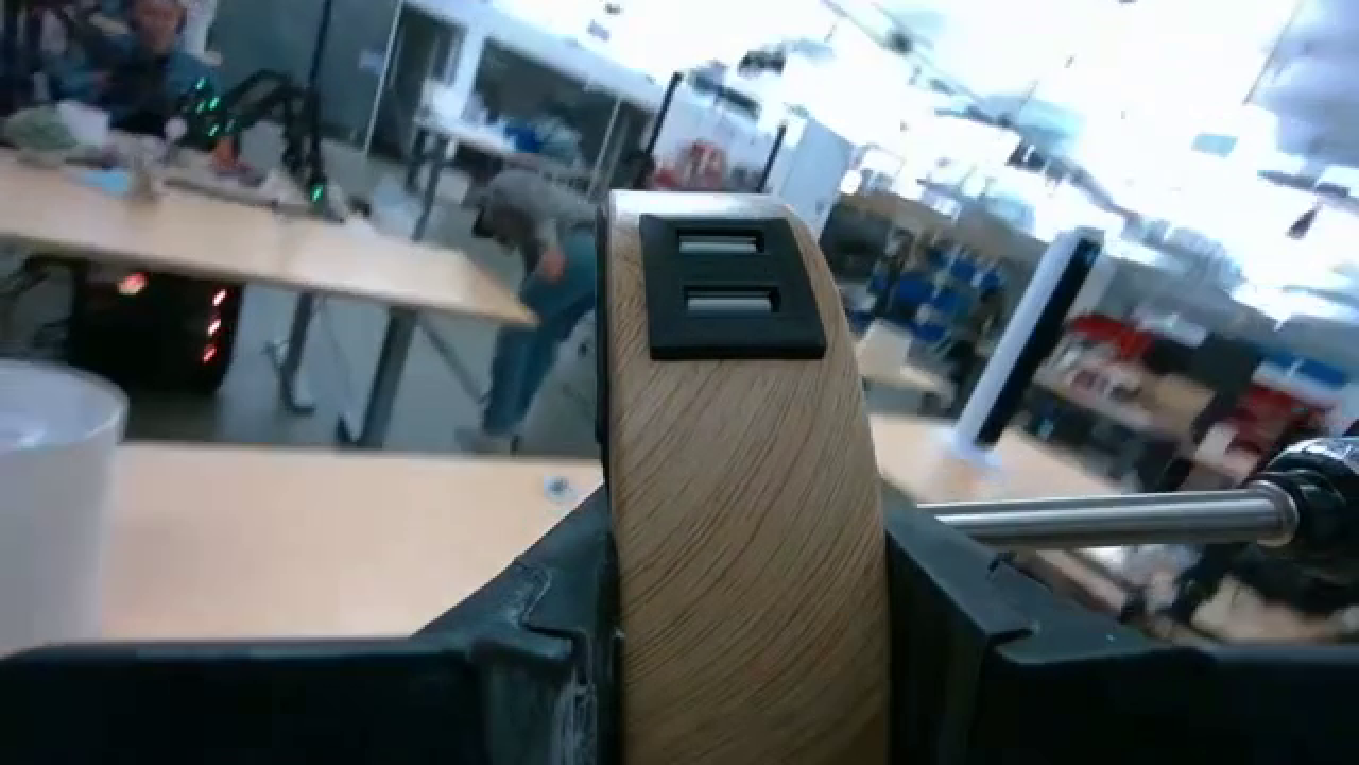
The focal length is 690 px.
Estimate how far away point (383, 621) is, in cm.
81.9
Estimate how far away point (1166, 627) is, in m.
1.81
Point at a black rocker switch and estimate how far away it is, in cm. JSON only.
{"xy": [729, 287], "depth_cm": 10.3}
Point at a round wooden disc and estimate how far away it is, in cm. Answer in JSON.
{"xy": [742, 489], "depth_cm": 8.5}
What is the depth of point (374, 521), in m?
0.99
